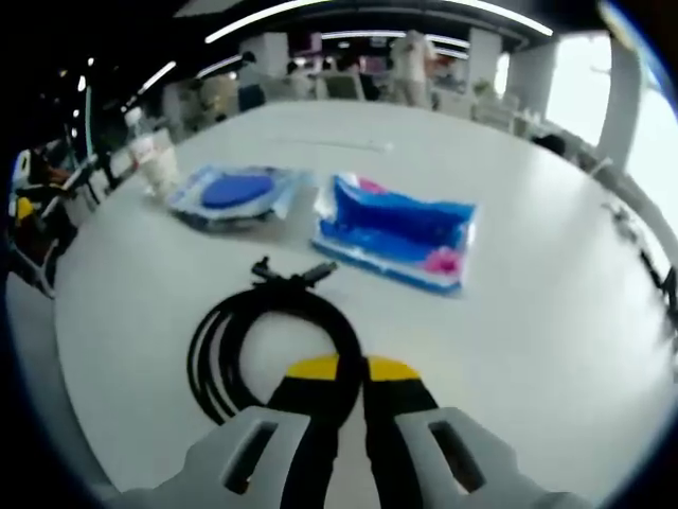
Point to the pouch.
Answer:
[234, 196]

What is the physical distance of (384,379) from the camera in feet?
0.274

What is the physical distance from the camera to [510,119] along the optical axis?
187.1 centimetres

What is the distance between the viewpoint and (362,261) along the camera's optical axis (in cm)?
17.6

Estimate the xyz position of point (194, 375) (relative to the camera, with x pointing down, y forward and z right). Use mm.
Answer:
(79, 107, -104)

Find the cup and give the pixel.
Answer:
(161, 168)

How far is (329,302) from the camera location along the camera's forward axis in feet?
0.508

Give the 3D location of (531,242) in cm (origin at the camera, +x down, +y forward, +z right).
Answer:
(-1.8, 19.9, 21.0)

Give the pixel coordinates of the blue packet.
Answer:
(400, 234)

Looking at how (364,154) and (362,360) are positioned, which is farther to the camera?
(364,154)

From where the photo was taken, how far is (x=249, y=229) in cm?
21.0

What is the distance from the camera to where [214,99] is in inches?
123.09

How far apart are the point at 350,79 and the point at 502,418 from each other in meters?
2.078

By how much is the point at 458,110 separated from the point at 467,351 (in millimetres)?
3037

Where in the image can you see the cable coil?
(270,339)

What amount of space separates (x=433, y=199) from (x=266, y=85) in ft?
10.230

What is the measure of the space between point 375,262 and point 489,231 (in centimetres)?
14.0

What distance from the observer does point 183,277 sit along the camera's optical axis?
0.167 m

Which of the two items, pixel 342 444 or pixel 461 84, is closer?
pixel 342 444

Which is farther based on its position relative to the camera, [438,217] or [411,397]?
[438,217]

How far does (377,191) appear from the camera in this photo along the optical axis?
8.90 inches
